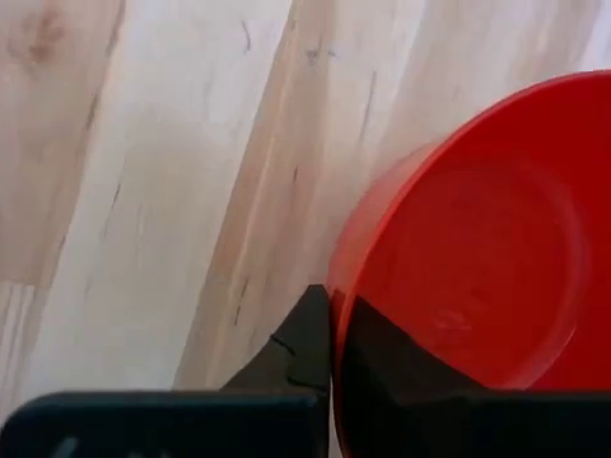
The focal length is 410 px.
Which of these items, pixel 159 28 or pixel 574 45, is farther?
pixel 574 45

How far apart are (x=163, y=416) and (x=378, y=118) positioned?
151 millimetres

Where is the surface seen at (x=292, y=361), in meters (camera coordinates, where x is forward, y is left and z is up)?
(0.066, 0.002, -0.021)

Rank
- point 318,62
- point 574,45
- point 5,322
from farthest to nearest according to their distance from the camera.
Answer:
point 574,45 → point 318,62 → point 5,322

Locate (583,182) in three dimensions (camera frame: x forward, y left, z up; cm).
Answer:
(13.7, -9.1, 1.5)

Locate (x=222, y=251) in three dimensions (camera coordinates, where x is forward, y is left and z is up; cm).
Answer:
(14.5, 2.9, -0.8)

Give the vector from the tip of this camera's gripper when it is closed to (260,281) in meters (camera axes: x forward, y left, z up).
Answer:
(0.042, 0.023, 0.001)

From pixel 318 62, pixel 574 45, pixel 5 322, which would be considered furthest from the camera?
pixel 574 45

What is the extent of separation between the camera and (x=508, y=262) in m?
0.142

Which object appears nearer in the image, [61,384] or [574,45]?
[61,384]

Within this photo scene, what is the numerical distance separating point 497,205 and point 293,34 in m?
0.092

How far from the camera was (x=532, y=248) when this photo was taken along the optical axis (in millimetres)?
143

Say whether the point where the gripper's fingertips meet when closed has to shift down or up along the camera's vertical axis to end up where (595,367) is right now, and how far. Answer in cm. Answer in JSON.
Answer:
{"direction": "down", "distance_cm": 2.8}

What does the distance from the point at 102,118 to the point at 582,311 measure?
0.577 feet

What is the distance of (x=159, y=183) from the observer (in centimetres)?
13.4

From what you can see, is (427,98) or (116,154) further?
(427,98)

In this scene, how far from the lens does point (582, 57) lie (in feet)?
0.671

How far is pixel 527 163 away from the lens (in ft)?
0.439

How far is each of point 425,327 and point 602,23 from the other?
0.184 m

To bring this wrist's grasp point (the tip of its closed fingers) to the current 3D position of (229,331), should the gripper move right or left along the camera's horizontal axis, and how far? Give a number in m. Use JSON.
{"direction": "left", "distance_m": 0.034}

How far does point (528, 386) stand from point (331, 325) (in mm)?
106

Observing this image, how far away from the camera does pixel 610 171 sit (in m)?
0.132

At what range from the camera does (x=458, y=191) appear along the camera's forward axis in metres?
0.133

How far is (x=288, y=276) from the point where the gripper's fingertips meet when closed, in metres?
0.048

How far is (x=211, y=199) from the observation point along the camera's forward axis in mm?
142

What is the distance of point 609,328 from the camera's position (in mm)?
146

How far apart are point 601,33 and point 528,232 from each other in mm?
137
